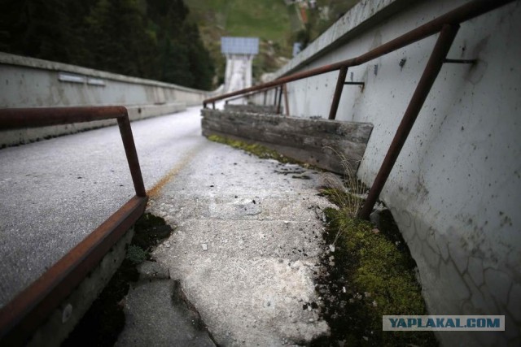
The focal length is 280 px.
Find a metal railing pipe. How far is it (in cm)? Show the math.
Location: (410, 114)
Edges: (361, 218), (453, 24)
Apparent size = sqrt((453 - 361)**2 + (218 - 24)**2) = 215 px
Actual size ~ 88.0 cm
Distance from the camera = focal length * actual size / apparent size = 280 * 88.0 / 215 = 114.6 cm
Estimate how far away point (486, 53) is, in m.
1.040
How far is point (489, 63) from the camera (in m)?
1.024
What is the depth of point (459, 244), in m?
1.035
